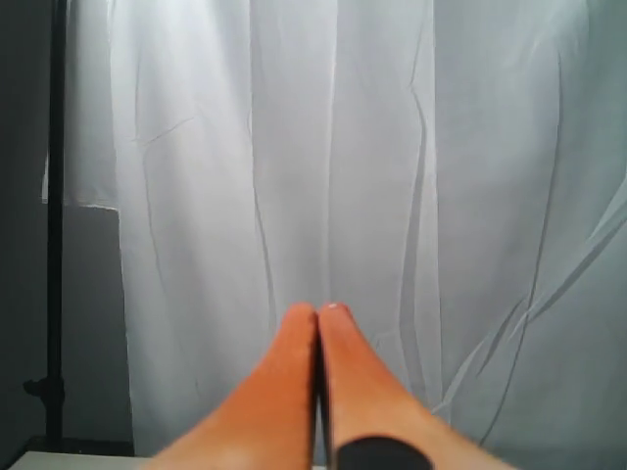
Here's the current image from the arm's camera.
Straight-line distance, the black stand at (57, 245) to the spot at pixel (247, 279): 27 centimetres.
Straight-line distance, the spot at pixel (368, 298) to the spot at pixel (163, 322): 29 centimetres.
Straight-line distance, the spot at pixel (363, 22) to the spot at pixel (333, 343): 58 centimetres.
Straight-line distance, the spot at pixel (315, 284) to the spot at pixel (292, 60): 30 centimetres.
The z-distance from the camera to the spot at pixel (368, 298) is 65 centimetres.
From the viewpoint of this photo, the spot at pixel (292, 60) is 62 centimetres away.
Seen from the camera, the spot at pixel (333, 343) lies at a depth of 9 centimetres.
